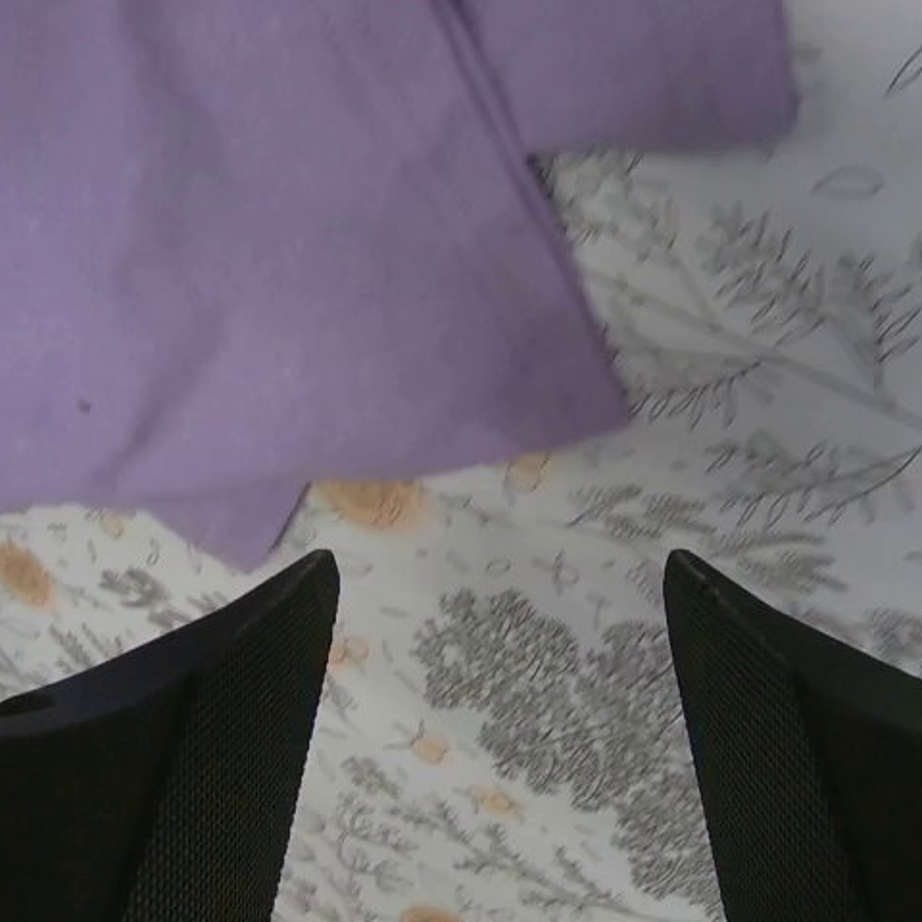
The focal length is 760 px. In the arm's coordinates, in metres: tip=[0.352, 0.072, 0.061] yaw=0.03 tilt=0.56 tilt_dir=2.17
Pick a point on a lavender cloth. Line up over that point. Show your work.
Lavender cloth: pixel (237, 250)
Going straight down, the gripper lands at: (564, 472)
Offset right in the image ≈ -0.091 m
Offset up in the image ≈ 0.051 m
Image right, in the arm's axes = (cos(yaw), sin(yaw)) = (cos(0.03), sin(0.03)) = (1.000, 0.030)
Image up, in the arm's axes = (-sin(yaw), cos(yaw)) = (-0.030, 1.000)
Move = offset right × image right + offset up × image up = -0.091 × (1.000, 0.030) + 0.051 × (-0.030, 1.000) = (-0.093, 0.048) m
New position = tip + move = (0.352, 0.072) + (-0.093, 0.048) = (0.259, 0.120) m
Length of the move = √((-0.093)² + 0.048²) = 0.105 m
Already lined up (within 0.02 m)? 0.105 ≥ 0.02, so no
